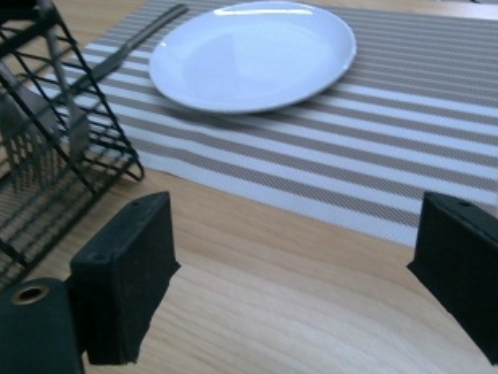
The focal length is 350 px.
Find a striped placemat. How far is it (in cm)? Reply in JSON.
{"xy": [339, 158], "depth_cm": 26.0}
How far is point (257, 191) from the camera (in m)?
0.25
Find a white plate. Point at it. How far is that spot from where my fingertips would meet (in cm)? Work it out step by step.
Where the fingertips would meet: at (291, 213), depth ~ 11.2 cm
White plate: at (260, 52), depth ~ 35.9 cm
Ahead = object depth - fingertip depth = 35.9 - 11.2 = 24.7 cm
Right of the fingertips ~ -1.2 cm
Down from the fingertips ~ -15.1 cm
Straight-line distance = sqrt(ahead**2 + right**2 + down**2) = sqrt(24.7**2 + (-1.2)**2 + (-15.1)**2) = 29.0 cm
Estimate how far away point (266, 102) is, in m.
0.28
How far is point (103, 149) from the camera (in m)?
0.29
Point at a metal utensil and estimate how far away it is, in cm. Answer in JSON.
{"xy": [12, 121], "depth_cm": 21.4}
